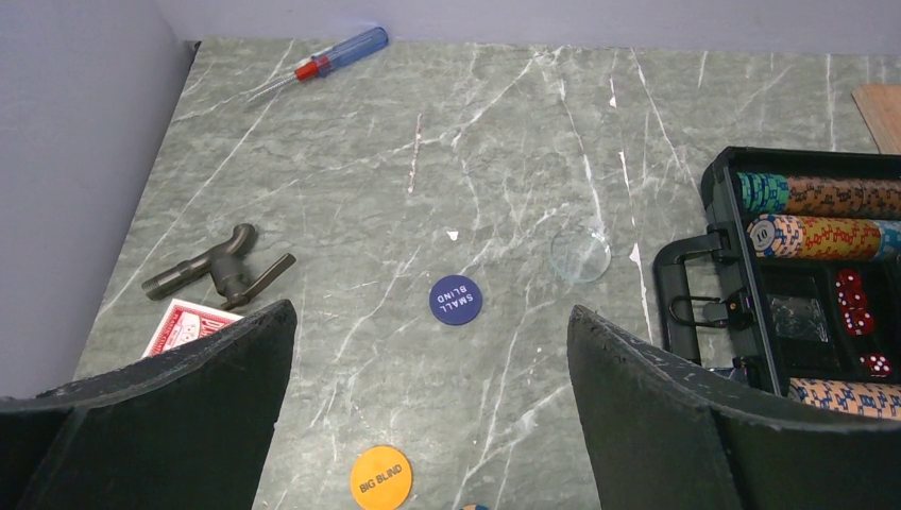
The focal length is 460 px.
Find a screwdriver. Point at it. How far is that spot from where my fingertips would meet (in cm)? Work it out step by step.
Where the fingertips would meet: pixel (430, 311), depth: about 14.9 cm
Screwdriver: pixel (370, 41), depth: about 55.0 cm
Ahead = object depth - fingertip depth = 55.0 - 14.9 = 40.1 cm
Right of the fingertips: about -8.9 cm
Down from the fingertips: about -27.8 cm
Total distance = sqrt(ahead^2 + right^2 + down^2) = sqrt(40.1^2 + (-8.9)^2 + (-27.8)^2) = 49.6 cm
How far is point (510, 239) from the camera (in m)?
0.450
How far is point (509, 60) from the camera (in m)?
0.553
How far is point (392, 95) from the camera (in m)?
0.530
